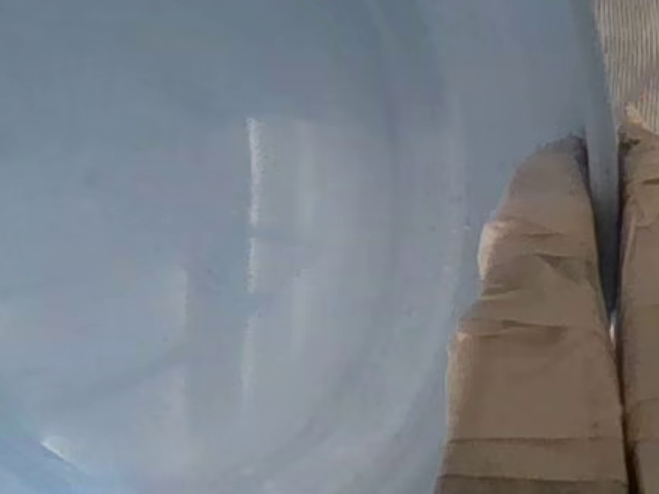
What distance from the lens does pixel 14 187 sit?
21.2 centimetres

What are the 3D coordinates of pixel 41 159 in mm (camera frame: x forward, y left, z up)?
(209, 56, 18)

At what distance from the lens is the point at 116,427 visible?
0.695 ft

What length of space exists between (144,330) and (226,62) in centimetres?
5.8

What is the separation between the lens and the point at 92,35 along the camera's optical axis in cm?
19.8

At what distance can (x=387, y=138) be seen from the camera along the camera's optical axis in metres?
0.168

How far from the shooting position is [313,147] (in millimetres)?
180

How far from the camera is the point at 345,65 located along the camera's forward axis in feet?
0.562

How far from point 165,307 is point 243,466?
3.5 cm

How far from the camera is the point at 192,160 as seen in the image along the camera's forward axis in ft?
0.644

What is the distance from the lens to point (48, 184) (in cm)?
21.0

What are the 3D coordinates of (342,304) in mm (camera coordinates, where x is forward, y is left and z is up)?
(183, -3, -11)

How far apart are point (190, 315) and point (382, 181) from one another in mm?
54
